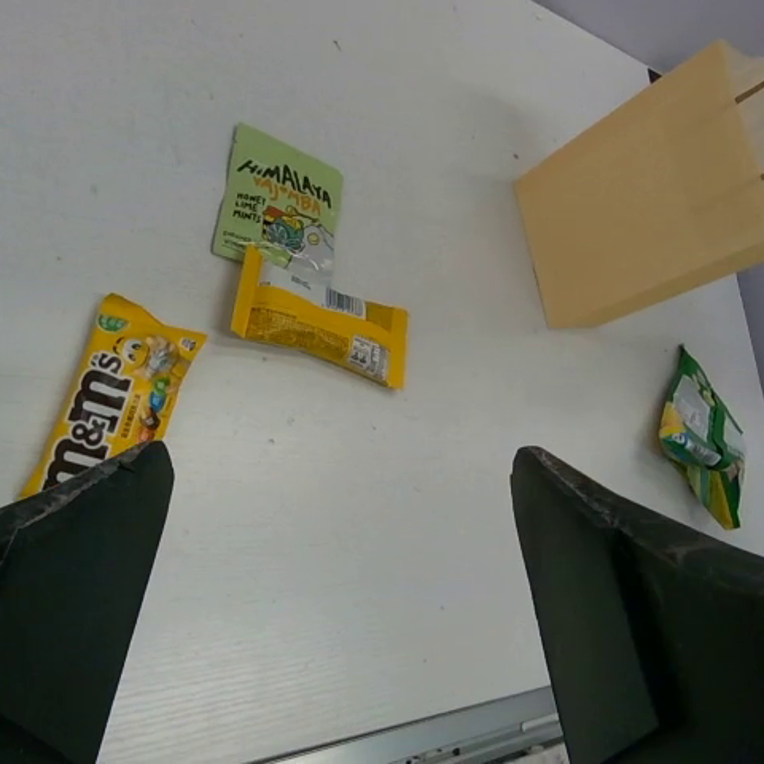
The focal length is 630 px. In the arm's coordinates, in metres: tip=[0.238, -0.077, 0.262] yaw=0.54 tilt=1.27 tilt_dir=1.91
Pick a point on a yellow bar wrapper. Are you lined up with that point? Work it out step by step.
Yellow bar wrapper: at (120, 405)
Spot straight below the gripper: (112, 534)
Gap right in the picture ≈ -0.009 m
Gap up in the picture ≈ 0.068 m
Picture right, in the arm's axes = (cos(yaw), sin(yaw)) = (cos(0.54), sin(0.54)) = (0.858, 0.514)
Picture up, in the arm's axes = (-sin(yaw), cos(yaw)) = (-0.514, 0.858)
Move = gap right × picture right + gap up × picture up = -0.009 × (0.858, 0.514) + 0.068 × (-0.514, 0.858) = (-0.043, 0.054) m
New position = tip + move = (0.238, -0.077) + (-0.043, 0.054) = (0.195, -0.023) m
Length of the move = √((-0.043)² + 0.054²) = 0.069 m
Lined up (within 0.02 m)? 0.069 ≥ 0.02, so no
